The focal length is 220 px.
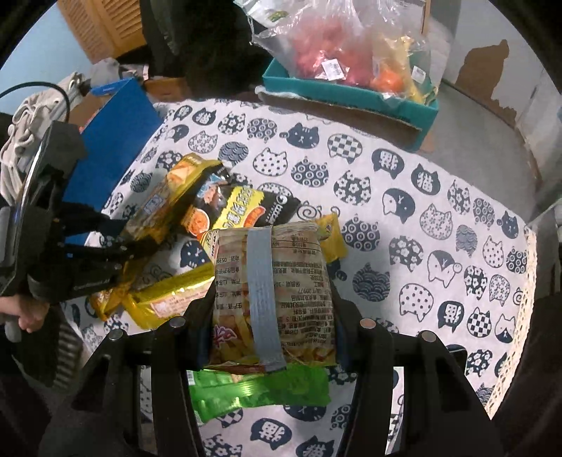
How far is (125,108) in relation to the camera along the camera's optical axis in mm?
235

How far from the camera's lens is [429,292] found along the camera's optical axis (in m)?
0.172

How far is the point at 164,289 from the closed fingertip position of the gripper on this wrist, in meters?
0.109

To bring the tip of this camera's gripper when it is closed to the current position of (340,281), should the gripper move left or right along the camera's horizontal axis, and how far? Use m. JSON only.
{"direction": "right", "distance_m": 0.064}

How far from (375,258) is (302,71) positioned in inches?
13.33

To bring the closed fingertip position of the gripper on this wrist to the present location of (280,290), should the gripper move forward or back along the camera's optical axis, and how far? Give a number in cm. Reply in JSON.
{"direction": "back", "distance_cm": 4.5}

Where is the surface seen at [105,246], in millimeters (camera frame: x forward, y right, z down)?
(222, -219, 24)

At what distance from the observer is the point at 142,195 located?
247 mm

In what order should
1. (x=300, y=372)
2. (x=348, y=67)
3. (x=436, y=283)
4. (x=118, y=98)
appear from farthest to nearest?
(x=348, y=67), (x=118, y=98), (x=436, y=283), (x=300, y=372)

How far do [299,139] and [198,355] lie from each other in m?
0.242

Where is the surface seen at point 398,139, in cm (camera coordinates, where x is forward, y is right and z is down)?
(36.7, 26.3, -18.3)

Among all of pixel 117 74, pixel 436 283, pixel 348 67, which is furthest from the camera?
pixel 117 74

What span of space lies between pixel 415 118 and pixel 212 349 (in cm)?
44.5

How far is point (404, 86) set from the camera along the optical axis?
271 millimetres

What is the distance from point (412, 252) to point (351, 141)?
0.141 m

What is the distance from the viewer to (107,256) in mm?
141

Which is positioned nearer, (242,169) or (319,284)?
(319,284)

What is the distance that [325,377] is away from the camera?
0.147m

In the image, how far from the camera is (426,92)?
28.9 cm

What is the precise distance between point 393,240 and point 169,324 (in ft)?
0.684

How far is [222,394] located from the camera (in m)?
0.120

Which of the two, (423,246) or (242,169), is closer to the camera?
(423,246)

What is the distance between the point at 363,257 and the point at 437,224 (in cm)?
9.6

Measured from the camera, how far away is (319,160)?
235 mm

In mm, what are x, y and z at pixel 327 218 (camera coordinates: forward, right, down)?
(191, 50, -9)

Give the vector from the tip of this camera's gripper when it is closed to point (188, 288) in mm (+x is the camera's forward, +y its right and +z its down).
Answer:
(39, -72, 14)

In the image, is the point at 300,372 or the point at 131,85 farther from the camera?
the point at 131,85
